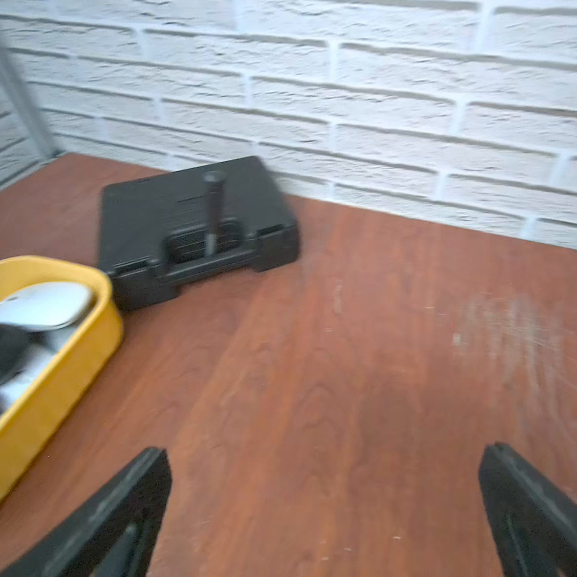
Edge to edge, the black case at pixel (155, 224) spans 22.2 cm.
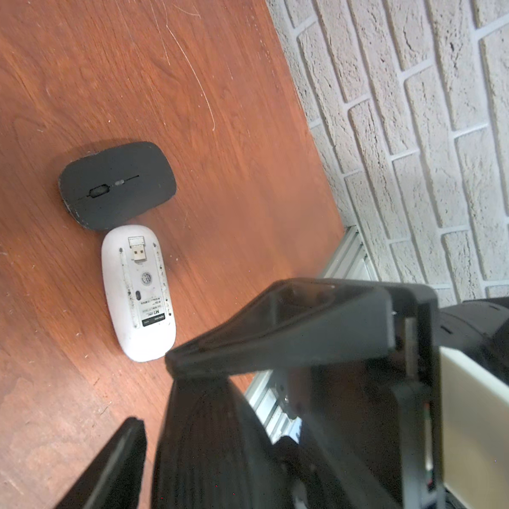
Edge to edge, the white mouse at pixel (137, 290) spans 5.3 cm.
